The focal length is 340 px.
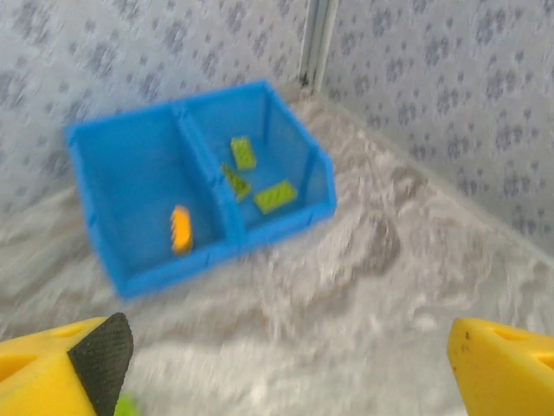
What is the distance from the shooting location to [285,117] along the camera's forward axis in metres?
0.519

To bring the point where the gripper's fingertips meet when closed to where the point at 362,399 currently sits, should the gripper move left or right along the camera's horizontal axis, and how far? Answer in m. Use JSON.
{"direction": "right", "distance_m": 0.093}

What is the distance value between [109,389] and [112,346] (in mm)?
11

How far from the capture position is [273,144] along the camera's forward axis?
58.7 centimetres

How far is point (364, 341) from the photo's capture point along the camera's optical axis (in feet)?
1.415

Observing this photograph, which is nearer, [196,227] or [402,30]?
[196,227]

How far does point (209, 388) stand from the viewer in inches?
15.14

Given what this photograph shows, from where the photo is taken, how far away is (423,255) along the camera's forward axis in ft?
1.688

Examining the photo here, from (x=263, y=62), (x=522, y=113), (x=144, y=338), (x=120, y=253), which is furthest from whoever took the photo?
(x=263, y=62)

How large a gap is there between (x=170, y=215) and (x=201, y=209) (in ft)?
0.154

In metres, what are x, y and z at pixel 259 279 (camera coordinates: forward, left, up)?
(0.469, 0.030, -0.098)

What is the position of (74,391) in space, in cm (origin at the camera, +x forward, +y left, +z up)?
(7.2, 4.4, -3.9)

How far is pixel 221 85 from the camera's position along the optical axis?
25.20 inches

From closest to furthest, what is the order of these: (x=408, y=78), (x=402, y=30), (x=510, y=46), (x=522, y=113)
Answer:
(x=510, y=46), (x=522, y=113), (x=402, y=30), (x=408, y=78)

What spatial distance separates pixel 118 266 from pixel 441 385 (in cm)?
40.9

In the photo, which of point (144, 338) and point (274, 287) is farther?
point (274, 287)

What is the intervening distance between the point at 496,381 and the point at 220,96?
519mm

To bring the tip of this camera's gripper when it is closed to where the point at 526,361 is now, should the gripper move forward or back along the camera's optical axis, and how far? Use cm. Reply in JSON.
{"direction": "back", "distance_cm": 2.8}

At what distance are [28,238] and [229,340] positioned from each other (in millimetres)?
320

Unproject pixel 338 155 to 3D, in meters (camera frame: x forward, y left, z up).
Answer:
(0.627, -0.106, 0.098)

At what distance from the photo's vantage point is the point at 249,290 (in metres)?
0.458

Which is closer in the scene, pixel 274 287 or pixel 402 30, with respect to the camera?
pixel 274 287

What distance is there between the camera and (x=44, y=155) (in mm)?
489

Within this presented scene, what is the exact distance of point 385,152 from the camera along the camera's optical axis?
64.2cm

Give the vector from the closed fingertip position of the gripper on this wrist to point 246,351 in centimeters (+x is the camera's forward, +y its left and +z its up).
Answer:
(31.9, 4.4, -13.8)

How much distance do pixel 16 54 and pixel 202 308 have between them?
374mm

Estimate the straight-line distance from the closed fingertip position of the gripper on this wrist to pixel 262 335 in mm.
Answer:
355
